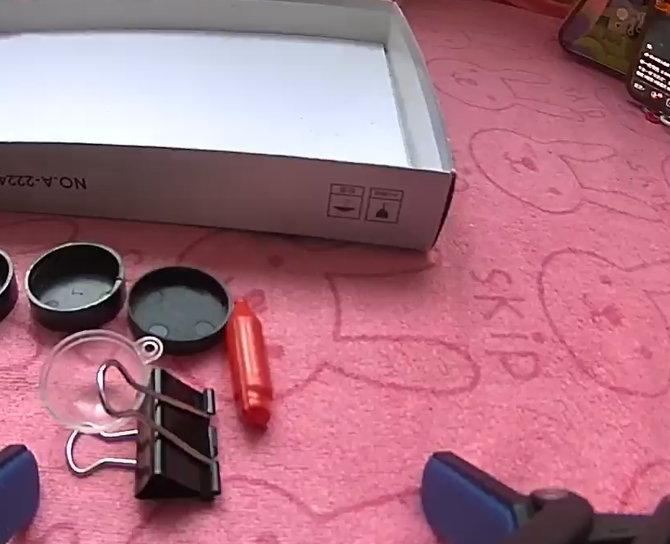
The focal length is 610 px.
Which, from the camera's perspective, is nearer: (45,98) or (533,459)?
(533,459)

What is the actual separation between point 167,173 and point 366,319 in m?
0.088

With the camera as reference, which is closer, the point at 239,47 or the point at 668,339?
the point at 668,339

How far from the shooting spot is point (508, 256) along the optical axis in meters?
0.247

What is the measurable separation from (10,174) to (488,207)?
0.671 ft

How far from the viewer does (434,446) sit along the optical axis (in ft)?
0.567

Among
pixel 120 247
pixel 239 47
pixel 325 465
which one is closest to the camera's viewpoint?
pixel 325 465

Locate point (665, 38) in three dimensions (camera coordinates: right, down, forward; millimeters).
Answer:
(258, -178, 389)

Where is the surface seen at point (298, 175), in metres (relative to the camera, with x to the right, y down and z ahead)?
(-0.013, -0.034, 0.213)

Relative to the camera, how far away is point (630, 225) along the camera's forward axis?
0.283 m

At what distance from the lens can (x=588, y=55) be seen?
1.524 ft

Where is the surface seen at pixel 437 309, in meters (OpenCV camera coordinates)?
(0.037, 0.013, 0.217)

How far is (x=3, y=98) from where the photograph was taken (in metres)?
0.296

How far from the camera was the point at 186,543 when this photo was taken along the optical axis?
0.139m

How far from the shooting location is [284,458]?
0.535 ft

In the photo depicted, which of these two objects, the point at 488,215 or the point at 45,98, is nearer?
the point at 488,215

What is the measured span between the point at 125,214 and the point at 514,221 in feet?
0.551

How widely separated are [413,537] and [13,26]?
0.429 meters

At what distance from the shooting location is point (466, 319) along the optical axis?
215 millimetres

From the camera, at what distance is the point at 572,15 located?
45.1 centimetres

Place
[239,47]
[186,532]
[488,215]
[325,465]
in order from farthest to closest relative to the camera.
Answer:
1. [239,47]
2. [488,215]
3. [325,465]
4. [186,532]

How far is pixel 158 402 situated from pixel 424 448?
0.078 meters

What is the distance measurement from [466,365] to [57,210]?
16.5 cm
